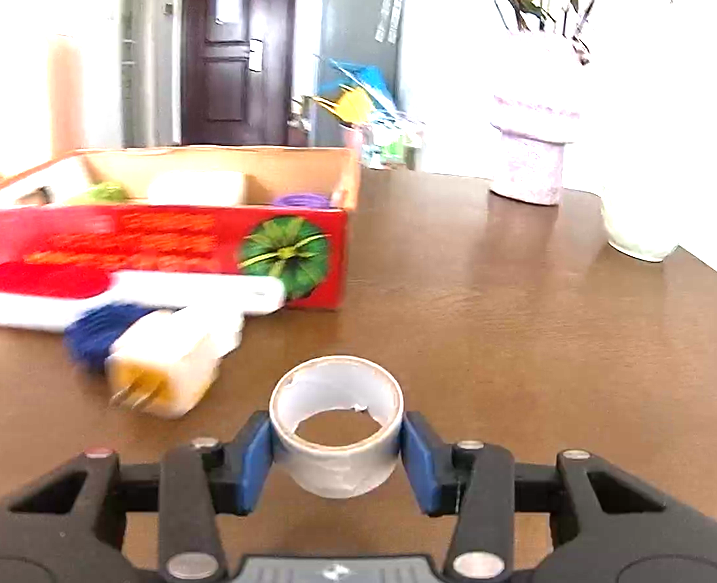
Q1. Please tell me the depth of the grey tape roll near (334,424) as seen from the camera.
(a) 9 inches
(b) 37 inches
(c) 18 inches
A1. a

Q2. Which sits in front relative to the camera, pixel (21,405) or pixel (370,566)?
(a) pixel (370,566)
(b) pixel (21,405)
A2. a

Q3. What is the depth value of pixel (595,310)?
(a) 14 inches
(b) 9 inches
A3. a

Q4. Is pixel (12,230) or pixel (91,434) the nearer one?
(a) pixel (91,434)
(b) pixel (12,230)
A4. a

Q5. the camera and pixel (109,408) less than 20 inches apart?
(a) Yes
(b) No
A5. a

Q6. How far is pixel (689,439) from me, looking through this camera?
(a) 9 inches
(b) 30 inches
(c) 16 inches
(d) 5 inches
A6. a

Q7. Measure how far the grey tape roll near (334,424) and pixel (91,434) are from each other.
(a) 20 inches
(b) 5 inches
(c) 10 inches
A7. b

